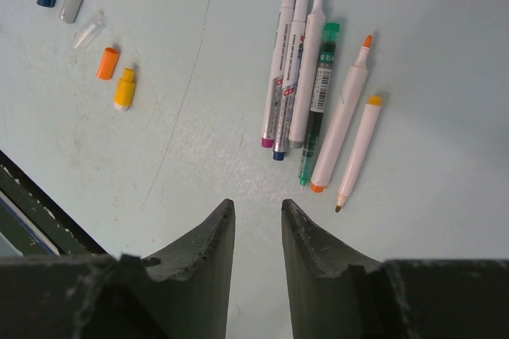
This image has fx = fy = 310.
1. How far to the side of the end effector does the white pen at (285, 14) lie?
I'd say 0.8 in right.
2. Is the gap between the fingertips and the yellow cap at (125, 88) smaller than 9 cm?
no
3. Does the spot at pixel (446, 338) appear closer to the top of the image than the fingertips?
No.
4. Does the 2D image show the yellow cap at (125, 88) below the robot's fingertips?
No.
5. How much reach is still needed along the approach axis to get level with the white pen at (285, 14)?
Roughly 5.3 in.
